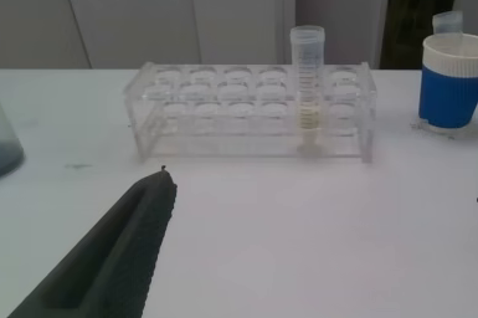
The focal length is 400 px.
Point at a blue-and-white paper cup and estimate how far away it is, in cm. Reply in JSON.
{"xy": [443, 82], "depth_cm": 41.8}
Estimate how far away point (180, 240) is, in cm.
32.8
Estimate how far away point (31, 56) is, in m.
1.310
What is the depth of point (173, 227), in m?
0.338
